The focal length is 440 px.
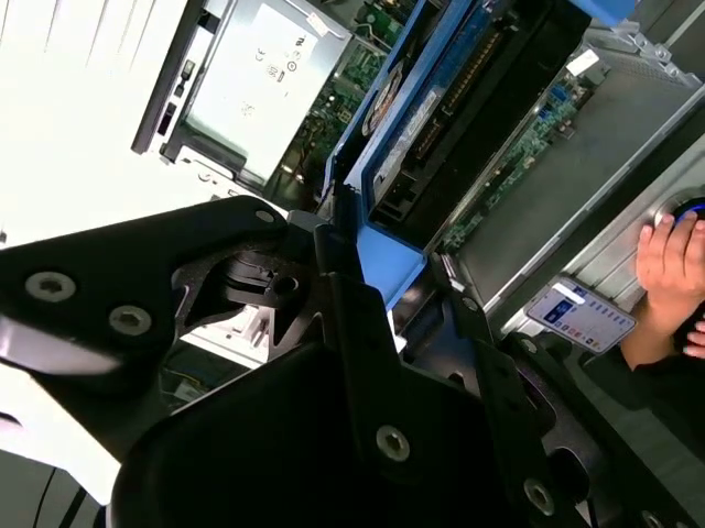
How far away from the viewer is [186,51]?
294mm

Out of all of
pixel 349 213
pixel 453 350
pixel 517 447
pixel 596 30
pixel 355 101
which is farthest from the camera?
pixel 355 101

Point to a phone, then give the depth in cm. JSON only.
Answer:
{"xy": [578, 314], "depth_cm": 61.6}

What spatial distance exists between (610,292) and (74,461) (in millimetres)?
682

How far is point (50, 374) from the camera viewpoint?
6.4cm

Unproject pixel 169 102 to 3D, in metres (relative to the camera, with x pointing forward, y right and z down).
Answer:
(0.312, -0.131, -0.114)

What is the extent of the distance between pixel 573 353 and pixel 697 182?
284 mm

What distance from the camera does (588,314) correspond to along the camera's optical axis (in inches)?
24.28

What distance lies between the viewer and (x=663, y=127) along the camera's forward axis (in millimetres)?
326

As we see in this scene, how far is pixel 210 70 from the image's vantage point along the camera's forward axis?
0.309m

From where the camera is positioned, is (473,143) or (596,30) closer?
(473,143)

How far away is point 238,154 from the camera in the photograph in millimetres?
342

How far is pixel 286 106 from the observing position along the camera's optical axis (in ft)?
1.063

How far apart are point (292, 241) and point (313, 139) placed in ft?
1.257

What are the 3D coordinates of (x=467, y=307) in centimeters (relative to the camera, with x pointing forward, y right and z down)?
(12.3, 3.3, 1.3)

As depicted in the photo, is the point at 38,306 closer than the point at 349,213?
Yes

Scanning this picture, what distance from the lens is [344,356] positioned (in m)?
0.077
